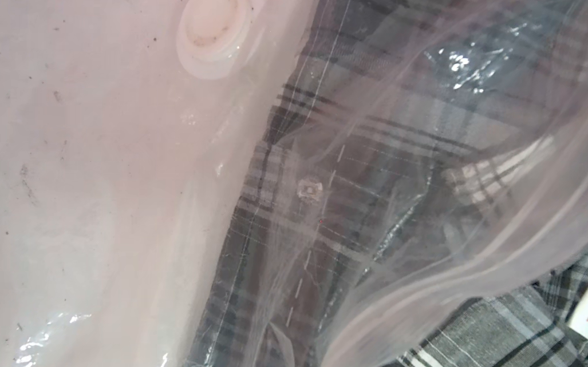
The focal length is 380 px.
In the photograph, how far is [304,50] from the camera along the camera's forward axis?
20.3cm

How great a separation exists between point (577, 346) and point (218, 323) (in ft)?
0.55

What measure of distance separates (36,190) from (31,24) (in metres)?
0.09

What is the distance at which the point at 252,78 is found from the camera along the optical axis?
0.21 meters

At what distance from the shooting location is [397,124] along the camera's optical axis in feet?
0.59

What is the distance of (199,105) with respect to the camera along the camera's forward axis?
213 mm

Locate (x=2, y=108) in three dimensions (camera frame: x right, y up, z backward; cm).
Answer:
(-16.6, 3.9, -22.6)

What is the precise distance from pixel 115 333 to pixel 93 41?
15.3 cm

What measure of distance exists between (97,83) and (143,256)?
94mm

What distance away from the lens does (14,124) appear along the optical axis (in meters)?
0.22

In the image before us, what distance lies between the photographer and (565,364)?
15.0 cm

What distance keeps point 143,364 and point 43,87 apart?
0.16m

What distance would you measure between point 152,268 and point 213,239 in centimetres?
3.7

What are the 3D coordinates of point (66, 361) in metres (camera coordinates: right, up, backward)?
(-0.124, -0.091, -0.208)

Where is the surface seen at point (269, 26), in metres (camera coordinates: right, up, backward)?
(-0.013, 0.078, -0.212)

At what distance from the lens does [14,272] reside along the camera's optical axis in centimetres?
21.5

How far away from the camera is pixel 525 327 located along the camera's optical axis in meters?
0.15

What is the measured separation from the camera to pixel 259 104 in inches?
8.17
